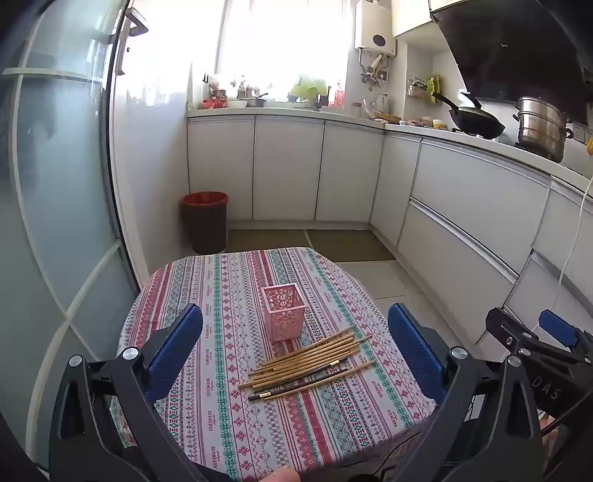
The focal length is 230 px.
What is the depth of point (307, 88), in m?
1.28
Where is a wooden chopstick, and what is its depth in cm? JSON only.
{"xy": [282, 379], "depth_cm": 37.0}
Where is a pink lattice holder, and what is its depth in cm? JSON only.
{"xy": [281, 323], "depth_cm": 42.8}
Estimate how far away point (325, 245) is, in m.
1.38
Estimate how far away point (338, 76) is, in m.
1.53
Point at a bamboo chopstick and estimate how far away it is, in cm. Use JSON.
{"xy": [324, 380], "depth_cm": 37.2}
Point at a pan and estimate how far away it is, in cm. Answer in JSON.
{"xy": [474, 121], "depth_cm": 71.6}
